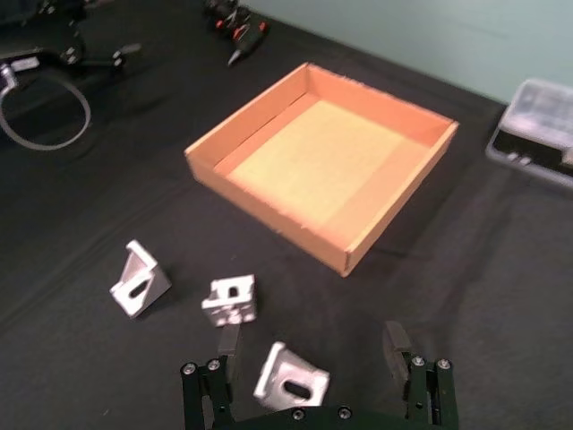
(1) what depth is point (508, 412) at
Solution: 9.6 in
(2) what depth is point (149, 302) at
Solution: 11.7 in
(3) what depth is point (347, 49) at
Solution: 20.9 in
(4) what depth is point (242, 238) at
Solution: 13.3 in
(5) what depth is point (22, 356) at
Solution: 11.1 in
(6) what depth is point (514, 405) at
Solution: 9.7 in
